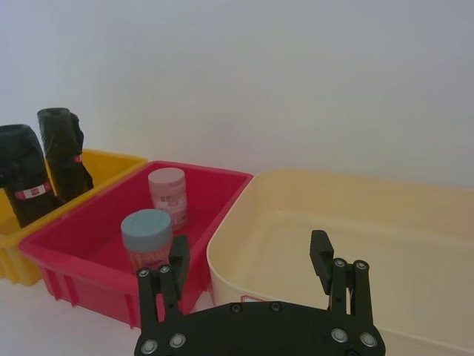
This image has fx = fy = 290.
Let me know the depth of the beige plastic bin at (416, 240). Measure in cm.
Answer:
40.0
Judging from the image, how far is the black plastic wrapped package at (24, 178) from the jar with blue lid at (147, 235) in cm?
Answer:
17.1
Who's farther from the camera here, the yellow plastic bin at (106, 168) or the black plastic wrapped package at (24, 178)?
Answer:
yellow plastic bin
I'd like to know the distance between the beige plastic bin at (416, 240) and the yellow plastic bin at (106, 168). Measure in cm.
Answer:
50.5
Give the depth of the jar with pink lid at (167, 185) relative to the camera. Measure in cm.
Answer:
38.4
